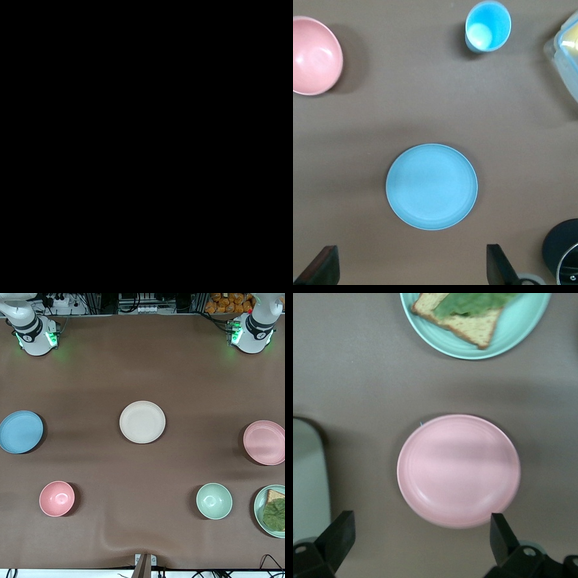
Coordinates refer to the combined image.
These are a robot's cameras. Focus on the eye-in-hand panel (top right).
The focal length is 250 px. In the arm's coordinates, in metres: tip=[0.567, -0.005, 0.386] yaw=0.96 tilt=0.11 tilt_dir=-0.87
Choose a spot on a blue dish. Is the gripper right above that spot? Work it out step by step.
Blue dish: pixel (431, 186)
Going straight down, the gripper lands at: (428, 143)
Offset right in the image ≈ 0.003 m
Offset up in the image ≈ -0.099 m
Image right, in the arm's axes = (cos(yaw), sin(yaw)) = (cos(0.96), sin(0.96)) = (0.574, 0.819)
Image up, in the arm's axes = (-sin(yaw), cos(yaw)) = (-0.819, 0.574)
Move = offset right × image right + offset up × image up = 0.003 × (0.574, 0.819) + (-0.099) × (-0.819, 0.574) = (0.083, -0.054) m
Target = tip + move = (0.567, -0.005) + (0.083, -0.054) = (0.650, -0.059) m
Length of the move = √(0.083² + (-0.054)²) = 0.099 m
Lined up (within 0.02 m)? 0.099 ≥ 0.02, so no
